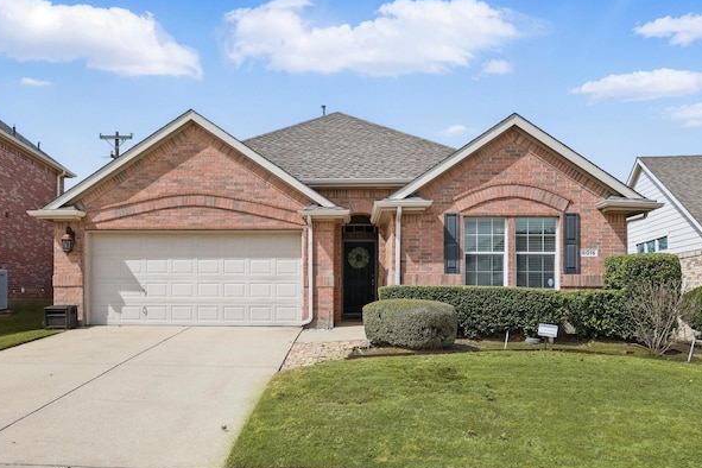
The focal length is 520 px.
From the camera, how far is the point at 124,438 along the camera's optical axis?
5605mm

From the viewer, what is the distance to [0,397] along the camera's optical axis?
7.03 metres

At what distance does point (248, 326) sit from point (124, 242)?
3895 millimetres

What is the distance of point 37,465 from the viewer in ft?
16.2

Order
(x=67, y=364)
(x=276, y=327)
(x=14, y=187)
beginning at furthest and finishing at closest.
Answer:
(x=14, y=187) > (x=276, y=327) > (x=67, y=364)

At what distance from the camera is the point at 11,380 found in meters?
7.84

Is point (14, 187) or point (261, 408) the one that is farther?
point (14, 187)

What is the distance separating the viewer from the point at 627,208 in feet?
40.4

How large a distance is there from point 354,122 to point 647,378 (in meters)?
13.6

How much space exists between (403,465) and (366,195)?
1012cm

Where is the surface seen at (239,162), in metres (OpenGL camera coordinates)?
(-2.83, 1.82, -13.23)

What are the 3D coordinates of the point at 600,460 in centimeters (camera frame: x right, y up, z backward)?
(238, -216, -500)

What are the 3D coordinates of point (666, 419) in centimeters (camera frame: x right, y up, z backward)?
(366, -215, -608)

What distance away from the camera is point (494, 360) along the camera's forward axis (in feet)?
28.4

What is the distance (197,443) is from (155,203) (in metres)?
8.92

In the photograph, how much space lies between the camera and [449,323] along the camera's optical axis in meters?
9.70

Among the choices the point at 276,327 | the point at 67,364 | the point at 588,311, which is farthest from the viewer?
the point at 276,327

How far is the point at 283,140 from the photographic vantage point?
17694 mm

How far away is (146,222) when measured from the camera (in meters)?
13.2

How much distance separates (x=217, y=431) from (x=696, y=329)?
1213 cm

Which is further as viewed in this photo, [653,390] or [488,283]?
[488,283]

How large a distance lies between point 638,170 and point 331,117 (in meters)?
13.7

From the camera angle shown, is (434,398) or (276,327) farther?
(276,327)
